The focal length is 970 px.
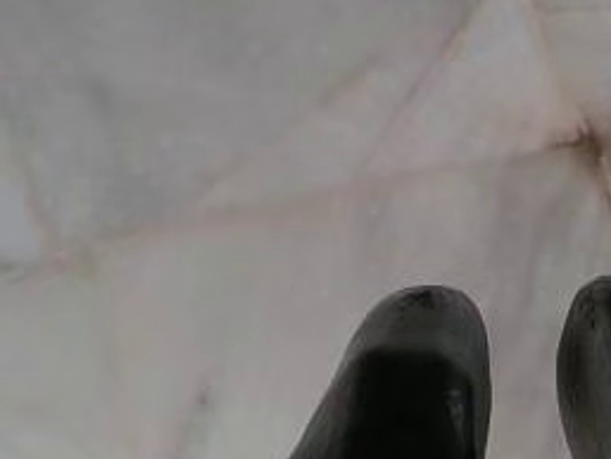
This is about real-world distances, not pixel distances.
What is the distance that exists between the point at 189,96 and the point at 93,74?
75mm

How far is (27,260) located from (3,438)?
131 millimetres

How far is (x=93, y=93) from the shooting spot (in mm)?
741

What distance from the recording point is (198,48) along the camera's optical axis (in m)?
0.728

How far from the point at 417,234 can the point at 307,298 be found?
0.298ft

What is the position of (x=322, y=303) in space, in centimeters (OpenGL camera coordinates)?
(1.3, -5.3, -69.1)

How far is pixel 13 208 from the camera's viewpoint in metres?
0.744

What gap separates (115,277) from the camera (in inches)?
28.47

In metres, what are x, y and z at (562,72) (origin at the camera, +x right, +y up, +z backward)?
(0.185, 0.113, -0.673)

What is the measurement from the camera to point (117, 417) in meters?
0.714

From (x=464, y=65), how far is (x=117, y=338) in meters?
0.320

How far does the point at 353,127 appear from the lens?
699 millimetres

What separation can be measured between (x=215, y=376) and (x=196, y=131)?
0.179m

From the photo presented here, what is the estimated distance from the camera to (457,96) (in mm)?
686

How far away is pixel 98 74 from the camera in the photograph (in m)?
0.742

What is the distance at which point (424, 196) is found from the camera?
0.683 m

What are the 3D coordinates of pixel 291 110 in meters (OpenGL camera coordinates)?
(-0.009, 0.087, -0.709)
